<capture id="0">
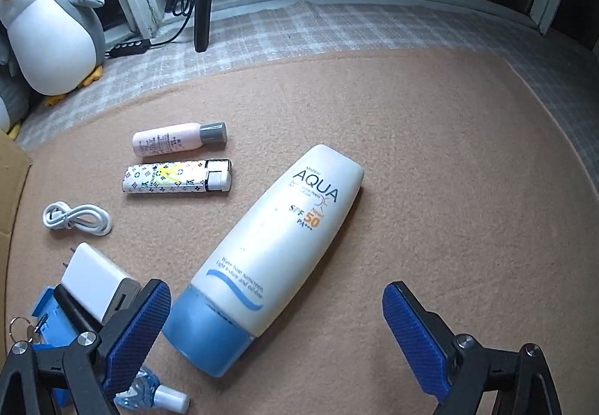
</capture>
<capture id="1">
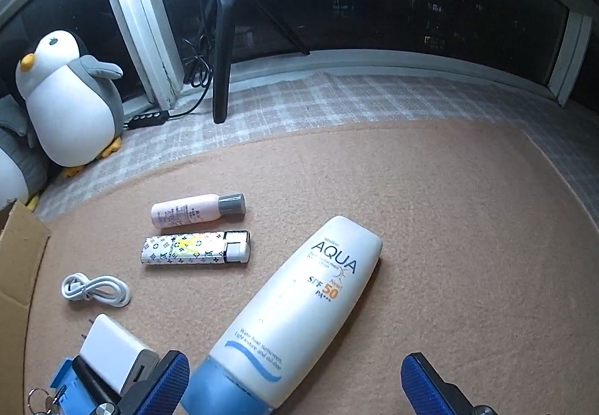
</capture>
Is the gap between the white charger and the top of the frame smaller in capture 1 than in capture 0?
no
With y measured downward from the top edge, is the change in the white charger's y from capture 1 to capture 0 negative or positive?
negative
